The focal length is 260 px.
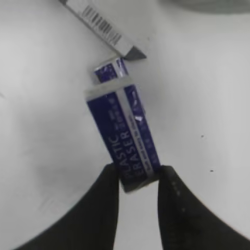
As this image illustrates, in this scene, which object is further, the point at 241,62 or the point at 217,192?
the point at 217,192

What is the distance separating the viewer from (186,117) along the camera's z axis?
18.9 cm

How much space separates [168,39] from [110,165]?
0.10m

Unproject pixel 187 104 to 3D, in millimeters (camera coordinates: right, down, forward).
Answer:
(46, -15, 186)

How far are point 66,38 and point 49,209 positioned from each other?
11.9 cm

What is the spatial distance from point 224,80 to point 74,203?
142mm

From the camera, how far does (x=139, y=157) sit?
10.7 centimetres

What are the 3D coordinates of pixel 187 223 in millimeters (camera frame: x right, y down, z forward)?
(18, 28, 74)

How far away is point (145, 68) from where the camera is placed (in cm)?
17.2

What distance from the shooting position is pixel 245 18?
0.571ft

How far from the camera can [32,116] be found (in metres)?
0.17

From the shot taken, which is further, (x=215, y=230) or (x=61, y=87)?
(x=61, y=87)

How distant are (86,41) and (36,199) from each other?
0.11 m

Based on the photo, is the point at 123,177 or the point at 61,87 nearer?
the point at 123,177

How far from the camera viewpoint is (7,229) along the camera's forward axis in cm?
18.7

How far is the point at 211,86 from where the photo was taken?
18.5cm

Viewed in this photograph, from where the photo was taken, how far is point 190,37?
0.17 metres
